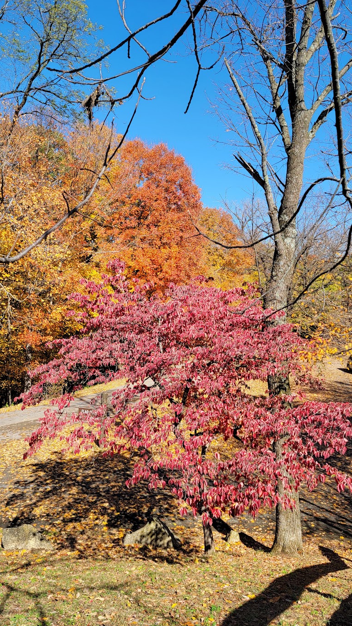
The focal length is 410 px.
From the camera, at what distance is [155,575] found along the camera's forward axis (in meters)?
5.72

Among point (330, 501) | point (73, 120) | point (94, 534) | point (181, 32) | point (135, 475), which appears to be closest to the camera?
point (181, 32)

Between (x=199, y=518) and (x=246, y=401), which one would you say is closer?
(x=246, y=401)

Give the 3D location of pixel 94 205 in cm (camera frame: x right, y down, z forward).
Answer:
(-394, -513, 1959)

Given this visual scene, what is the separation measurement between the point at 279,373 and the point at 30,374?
376 cm

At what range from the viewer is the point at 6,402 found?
25544mm

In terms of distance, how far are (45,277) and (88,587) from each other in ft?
42.3

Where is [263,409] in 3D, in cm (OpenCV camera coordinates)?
(125, 137, 588)

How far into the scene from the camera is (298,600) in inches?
193

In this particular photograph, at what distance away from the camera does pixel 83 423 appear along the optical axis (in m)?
5.57

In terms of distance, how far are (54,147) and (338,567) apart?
2126 cm

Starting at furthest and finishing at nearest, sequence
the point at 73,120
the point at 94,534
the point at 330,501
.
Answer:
1. the point at 73,120
2. the point at 330,501
3. the point at 94,534

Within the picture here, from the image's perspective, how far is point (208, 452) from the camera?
38.9 ft

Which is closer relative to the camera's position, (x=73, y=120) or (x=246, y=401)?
(x=246, y=401)

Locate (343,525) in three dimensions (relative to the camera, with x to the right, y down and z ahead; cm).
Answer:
(346, 441, 856)

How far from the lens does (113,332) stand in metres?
6.50

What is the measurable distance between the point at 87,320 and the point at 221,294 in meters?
2.26

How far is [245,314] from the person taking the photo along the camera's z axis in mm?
6288

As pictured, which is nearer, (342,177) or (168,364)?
(342,177)

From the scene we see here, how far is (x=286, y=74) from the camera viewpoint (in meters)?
6.13

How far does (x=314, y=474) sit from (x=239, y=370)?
169cm

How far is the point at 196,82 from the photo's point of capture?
4.65 ft

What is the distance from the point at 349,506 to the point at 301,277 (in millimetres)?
6628
